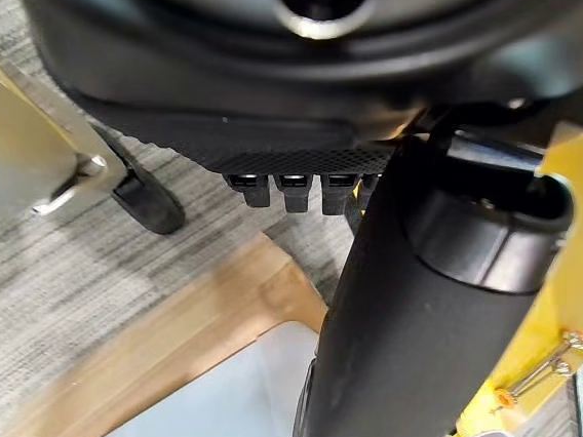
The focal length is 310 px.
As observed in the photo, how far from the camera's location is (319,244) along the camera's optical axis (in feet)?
1.982

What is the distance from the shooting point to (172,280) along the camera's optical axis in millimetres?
564

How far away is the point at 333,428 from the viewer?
79 mm

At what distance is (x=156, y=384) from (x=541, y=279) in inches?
18.30

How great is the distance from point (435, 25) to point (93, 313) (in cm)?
65.2

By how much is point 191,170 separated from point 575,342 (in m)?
0.849

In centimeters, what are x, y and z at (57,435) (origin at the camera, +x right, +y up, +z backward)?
(-30.2, -28.2, -40.9)

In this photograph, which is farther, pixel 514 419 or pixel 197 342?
pixel 514 419

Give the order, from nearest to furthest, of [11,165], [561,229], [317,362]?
[561,229], [317,362], [11,165]

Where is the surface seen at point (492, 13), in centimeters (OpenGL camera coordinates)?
(2.6, 2.7, -4.0)

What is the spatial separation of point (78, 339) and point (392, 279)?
2.154ft

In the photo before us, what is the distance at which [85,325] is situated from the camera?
1.819 feet

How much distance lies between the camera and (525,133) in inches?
2.07

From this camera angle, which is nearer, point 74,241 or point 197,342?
point 197,342

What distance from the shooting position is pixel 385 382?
0.068 metres

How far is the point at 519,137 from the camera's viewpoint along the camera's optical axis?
53 millimetres

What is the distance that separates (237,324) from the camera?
0.422 metres

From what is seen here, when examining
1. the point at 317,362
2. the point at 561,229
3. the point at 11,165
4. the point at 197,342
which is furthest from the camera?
the point at 197,342

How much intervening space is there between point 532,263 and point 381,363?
37mm

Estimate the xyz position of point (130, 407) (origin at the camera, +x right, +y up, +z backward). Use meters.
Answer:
(-0.206, -0.245, -0.404)

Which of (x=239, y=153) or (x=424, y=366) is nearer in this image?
(x=424, y=366)

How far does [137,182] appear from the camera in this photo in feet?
1.627

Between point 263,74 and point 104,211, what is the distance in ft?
1.871
